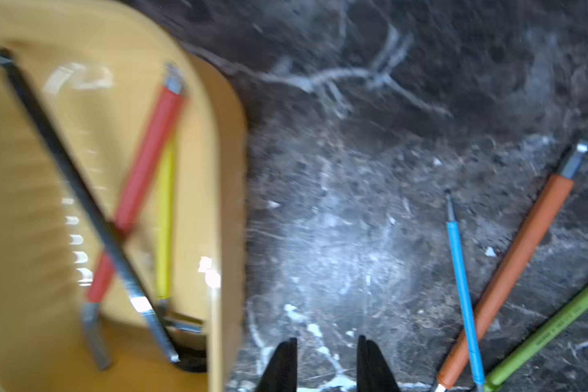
With respect to the gripper tips, the lateral displacement of the orange hex key at (512, 274) is 4.8 inches to the right.
The blue hex key at (463, 295) is located 5.4 inches from the end effector's fingertips.
Along the tool axis, the orange hex key at (512, 274) sits beyond the tool tip by 3.0 inches.
